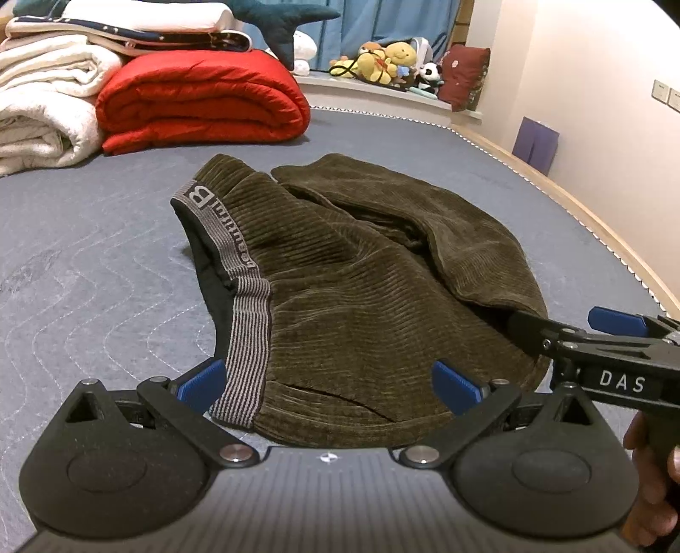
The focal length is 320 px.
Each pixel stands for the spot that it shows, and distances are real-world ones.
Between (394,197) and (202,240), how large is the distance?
0.330 meters

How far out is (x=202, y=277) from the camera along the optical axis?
34.8cm

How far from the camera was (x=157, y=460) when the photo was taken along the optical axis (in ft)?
0.170

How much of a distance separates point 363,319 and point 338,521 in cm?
28.8

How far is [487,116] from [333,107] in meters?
0.835

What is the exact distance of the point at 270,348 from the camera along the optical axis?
283 mm

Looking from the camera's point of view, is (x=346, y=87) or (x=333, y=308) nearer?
(x=333, y=308)

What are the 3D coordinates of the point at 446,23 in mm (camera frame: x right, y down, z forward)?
(766, -1760, 1484)

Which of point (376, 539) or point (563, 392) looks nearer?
point (376, 539)

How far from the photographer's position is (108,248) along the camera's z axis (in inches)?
14.83

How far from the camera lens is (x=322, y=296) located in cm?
34.6

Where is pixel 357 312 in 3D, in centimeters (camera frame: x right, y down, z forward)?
(2.6, 2.9, 33.4)

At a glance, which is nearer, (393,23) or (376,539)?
(376,539)

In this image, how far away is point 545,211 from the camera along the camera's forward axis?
77.5 cm

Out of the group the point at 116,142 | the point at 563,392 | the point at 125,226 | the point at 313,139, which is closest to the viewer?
the point at 563,392

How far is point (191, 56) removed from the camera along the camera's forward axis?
1.916 feet

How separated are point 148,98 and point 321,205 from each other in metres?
0.553

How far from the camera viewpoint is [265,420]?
0.233 meters

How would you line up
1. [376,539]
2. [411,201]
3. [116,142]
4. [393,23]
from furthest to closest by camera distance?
[393,23]
[116,142]
[411,201]
[376,539]

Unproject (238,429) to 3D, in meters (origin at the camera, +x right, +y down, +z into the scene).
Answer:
(-0.077, 0.119, 0.233)

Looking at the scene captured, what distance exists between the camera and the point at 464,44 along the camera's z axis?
141.4cm

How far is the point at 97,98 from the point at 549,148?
1752 millimetres

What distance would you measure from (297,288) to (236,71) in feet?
1.990
